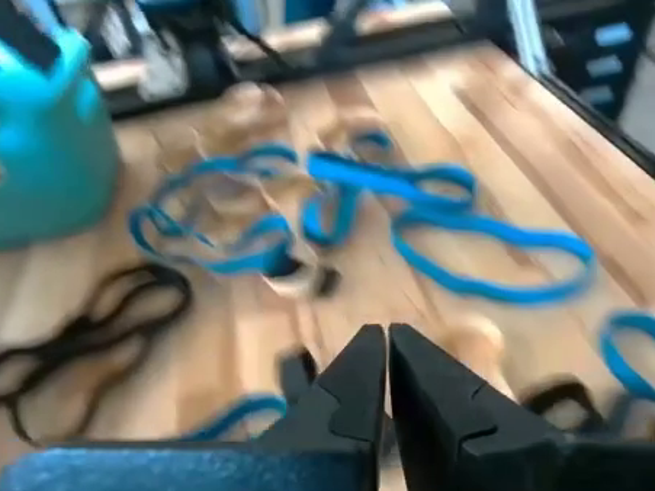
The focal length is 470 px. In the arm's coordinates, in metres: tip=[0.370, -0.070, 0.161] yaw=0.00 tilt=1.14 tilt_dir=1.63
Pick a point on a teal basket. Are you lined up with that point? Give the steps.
Teal basket: pixel (16, 201)
Going straight down, the gripper lands: below the image
Gap right in the image: about -0.298 m
Gap up in the image: about 0.243 m
Image right, in the arm's axes = (cos(yaw), sin(yaw)) = (cos(0.00), sin(0.00)) = (1.000, 0.000)
Image up, in the arm's axes = (-sin(yaw), cos(yaw)) = (0.000, 1.000)
Move = gap right * image right + gap up * image up = -0.298 * (1.000, 0.000) + 0.243 * (0.000, 1.000) = (-0.298, 0.243) m
Target = tip + move = (0.370, -0.070) + (-0.298, 0.243) = (0.072, 0.173) m
Distance to move = sqrt((-0.298)^2 + 0.243^2) = 0.385 m
Lined up (within 0.02 m)? 0.385 >= 0.02, so no
